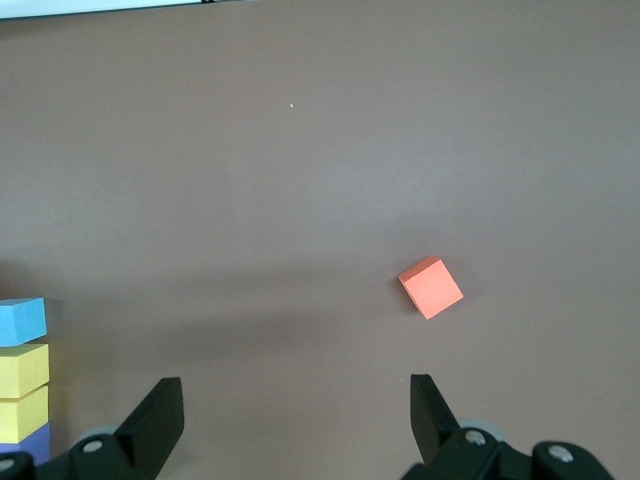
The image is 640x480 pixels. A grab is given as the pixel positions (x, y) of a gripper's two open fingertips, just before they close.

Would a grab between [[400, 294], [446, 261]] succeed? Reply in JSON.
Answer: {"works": true}

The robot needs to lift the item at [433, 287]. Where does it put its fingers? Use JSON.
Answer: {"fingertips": [[404, 300], [452, 271]]}

